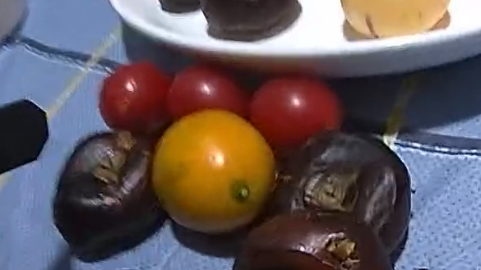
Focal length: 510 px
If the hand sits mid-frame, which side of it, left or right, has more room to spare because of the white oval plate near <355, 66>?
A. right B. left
B. left
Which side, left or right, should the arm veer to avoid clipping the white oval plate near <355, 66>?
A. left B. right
A. left
